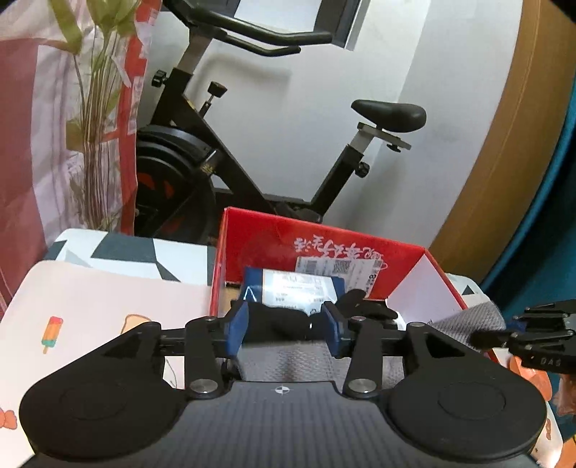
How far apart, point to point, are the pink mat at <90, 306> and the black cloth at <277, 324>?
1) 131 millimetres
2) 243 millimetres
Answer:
2
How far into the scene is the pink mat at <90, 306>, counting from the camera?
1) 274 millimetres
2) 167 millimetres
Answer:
1
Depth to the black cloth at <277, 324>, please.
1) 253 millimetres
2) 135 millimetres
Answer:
1
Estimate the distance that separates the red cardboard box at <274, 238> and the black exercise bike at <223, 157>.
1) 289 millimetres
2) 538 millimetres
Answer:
2
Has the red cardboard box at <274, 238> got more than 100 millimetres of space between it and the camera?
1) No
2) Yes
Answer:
2
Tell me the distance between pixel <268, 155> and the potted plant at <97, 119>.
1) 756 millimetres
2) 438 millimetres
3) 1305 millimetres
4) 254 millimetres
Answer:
1
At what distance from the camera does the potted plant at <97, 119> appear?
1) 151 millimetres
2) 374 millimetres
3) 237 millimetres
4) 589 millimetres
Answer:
2
